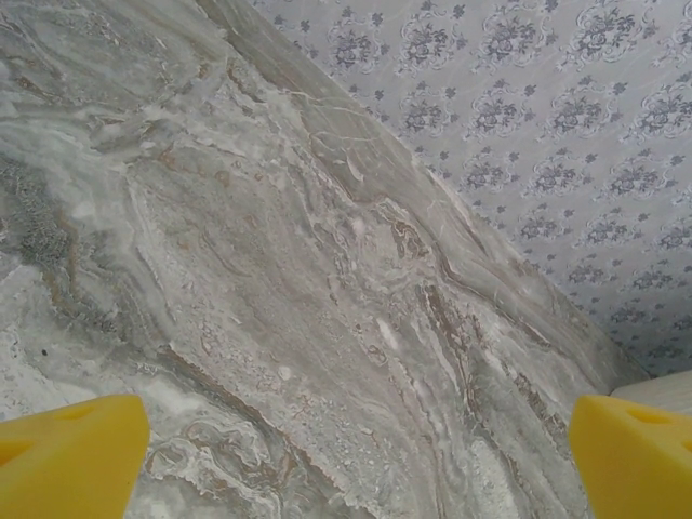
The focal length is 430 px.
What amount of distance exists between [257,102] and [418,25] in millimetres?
195

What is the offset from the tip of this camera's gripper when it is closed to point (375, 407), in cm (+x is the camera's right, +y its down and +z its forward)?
(1.9, 8.8, 26.1)

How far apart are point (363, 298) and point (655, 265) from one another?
1.500ft

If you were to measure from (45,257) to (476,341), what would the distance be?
399 mm

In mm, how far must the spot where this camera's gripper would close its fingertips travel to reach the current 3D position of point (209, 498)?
214

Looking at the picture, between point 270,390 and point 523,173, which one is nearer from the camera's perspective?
point 270,390

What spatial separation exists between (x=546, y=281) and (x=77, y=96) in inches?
23.62

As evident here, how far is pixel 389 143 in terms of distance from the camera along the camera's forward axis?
0.522 metres

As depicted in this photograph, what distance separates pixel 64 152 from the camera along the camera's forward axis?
0.284 metres

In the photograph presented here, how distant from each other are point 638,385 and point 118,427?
68.4cm

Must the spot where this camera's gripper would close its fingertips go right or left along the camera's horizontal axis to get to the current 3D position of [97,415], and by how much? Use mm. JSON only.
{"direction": "left", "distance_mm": 49}

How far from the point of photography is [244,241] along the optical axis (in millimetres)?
342

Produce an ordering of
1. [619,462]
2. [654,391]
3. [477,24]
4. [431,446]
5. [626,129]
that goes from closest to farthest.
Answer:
[619,462]
[431,446]
[477,24]
[626,129]
[654,391]

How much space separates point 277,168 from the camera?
394mm

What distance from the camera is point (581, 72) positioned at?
0.439 metres

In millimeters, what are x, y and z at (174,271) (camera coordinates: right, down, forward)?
(-124, 8, 298)

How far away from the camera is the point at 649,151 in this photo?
47.7cm

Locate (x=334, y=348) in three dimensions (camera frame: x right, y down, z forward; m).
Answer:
(-0.014, 0.073, 0.353)

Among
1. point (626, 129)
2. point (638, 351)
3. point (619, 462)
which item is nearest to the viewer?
point (619, 462)

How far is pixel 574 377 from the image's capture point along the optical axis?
22.17 inches

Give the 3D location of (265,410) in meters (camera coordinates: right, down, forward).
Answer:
(-0.060, 0.106, 0.298)

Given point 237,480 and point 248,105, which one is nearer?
point 237,480

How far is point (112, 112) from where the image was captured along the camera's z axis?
317 mm

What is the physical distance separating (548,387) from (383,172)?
1.084 feet

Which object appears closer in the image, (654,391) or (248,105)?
(248,105)

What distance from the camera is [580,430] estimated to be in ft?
0.292

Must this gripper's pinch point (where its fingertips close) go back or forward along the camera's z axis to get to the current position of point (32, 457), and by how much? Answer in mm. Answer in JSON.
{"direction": "back", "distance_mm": 29}
